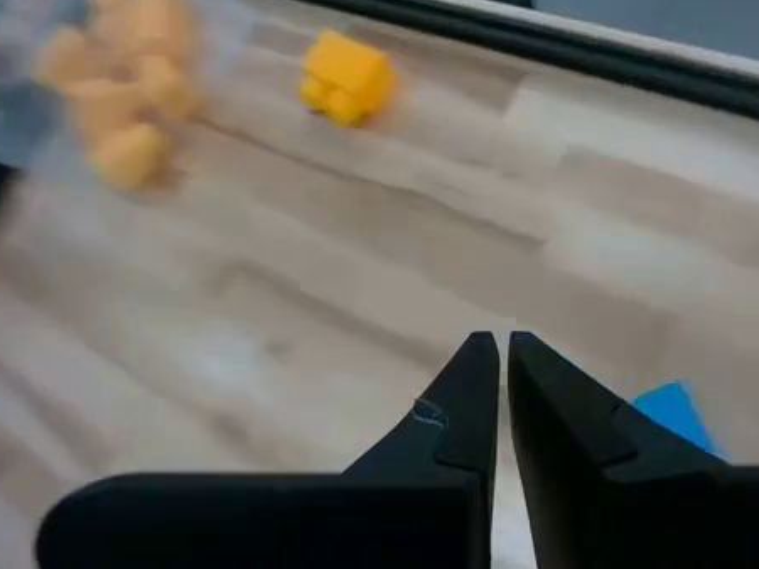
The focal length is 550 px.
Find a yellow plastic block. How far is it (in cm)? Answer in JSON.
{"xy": [130, 154], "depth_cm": 47.4}
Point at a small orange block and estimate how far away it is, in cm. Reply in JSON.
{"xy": [348, 83], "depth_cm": 42.6}
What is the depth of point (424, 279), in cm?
39.7
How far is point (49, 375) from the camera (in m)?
0.471
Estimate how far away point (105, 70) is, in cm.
49.6
